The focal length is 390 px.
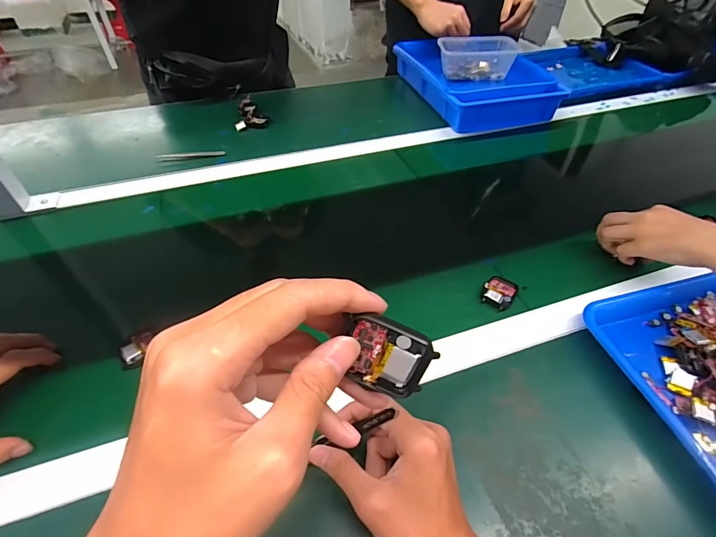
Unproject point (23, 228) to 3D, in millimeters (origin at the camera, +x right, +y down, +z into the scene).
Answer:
(-499, -59, 578)

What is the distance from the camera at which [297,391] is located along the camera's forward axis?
16.5 cm

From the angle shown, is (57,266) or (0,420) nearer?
(0,420)

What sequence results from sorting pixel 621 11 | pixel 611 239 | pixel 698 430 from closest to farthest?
pixel 698 430 → pixel 611 239 → pixel 621 11

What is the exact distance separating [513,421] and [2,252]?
728 millimetres

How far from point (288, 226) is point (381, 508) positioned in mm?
755

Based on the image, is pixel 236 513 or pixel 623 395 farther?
pixel 623 395

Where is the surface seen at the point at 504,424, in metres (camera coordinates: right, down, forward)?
(0.142, 0.151, 0.374)

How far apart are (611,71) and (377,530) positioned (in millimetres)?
1143

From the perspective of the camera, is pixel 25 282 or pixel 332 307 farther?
pixel 25 282

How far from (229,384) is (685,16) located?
1.291 m

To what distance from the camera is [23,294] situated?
2.167 ft

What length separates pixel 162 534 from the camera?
0.427ft

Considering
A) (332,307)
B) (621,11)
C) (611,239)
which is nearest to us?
(332,307)

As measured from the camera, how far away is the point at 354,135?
746mm

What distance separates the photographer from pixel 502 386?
1.316 feet

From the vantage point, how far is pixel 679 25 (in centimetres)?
92.2

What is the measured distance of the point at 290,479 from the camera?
13.8cm

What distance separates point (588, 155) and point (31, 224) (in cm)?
246.1

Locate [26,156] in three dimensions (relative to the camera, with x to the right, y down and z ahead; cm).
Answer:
(-57.9, -19.5, 67.6)

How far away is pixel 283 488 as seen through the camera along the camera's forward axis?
136mm

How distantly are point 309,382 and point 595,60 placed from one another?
1.216m

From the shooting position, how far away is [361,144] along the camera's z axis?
0.726 metres
